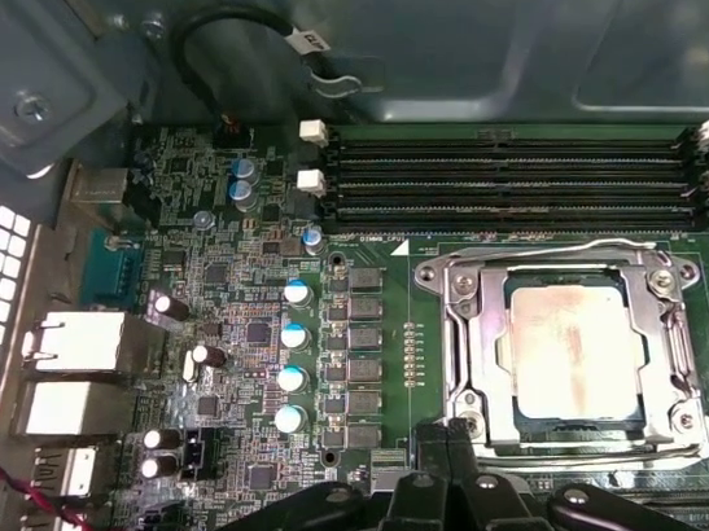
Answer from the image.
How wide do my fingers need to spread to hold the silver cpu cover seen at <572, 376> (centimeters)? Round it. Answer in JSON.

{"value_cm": 8}

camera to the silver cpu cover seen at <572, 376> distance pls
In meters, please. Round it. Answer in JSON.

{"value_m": 0.17}

